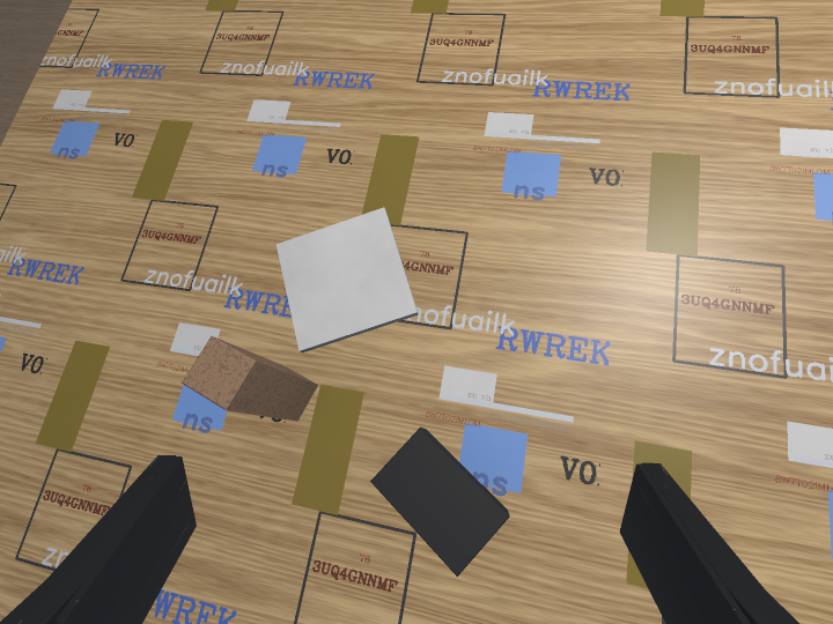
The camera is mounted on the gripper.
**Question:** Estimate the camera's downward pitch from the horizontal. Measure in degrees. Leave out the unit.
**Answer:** 71

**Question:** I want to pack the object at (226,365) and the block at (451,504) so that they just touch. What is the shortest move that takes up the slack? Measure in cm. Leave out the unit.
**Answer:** 6.9

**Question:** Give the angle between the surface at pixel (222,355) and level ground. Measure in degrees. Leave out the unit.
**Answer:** 0

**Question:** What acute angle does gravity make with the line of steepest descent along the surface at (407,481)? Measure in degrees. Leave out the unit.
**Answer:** 90

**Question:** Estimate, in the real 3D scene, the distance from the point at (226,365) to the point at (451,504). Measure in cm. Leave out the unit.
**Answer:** 14.5

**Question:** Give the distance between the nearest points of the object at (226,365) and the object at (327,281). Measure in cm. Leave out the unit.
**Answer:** 1.4

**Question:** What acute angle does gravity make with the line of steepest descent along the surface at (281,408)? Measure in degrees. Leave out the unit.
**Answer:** 0

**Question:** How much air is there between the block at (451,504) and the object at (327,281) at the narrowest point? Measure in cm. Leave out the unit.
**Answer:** 7.7

